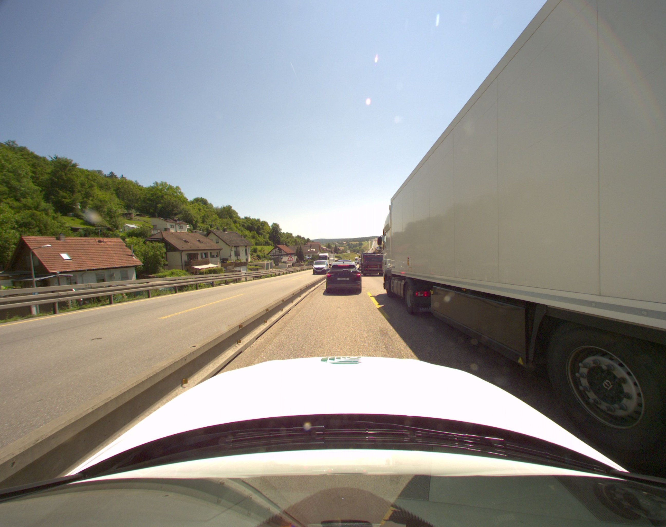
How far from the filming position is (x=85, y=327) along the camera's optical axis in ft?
20.3

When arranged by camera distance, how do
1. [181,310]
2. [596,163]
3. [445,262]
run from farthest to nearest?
[181,310]
[445,262]
[596,163]

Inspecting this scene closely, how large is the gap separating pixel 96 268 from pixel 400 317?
43.7 meters

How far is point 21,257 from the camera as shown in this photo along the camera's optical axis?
31.7 meters

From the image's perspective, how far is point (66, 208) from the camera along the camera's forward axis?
2640 inches

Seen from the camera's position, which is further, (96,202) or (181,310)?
(96,202)

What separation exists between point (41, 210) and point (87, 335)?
195 feet

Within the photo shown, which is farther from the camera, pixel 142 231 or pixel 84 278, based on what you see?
pixel 142 231

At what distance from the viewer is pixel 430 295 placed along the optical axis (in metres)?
6.54

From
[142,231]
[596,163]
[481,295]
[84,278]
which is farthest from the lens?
[142,231]

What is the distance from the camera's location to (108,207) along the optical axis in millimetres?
65625

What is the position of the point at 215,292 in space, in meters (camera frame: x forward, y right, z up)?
(13.93, -6.83, -1.68)

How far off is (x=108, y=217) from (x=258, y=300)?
3189 inches

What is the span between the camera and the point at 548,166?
2353 mm

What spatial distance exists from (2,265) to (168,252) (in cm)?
1888

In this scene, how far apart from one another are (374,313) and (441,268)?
306 cm

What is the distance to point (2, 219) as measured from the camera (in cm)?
3253

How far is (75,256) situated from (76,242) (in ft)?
10.1

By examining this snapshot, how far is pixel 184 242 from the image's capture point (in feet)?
163

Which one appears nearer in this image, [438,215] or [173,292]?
[438,215]

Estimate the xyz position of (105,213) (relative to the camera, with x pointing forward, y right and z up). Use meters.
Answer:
(65.63, -61.01, 12.45)

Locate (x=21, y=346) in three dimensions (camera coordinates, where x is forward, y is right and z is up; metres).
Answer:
(4.80, -6.10, -1.61)

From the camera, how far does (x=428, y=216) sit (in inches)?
217
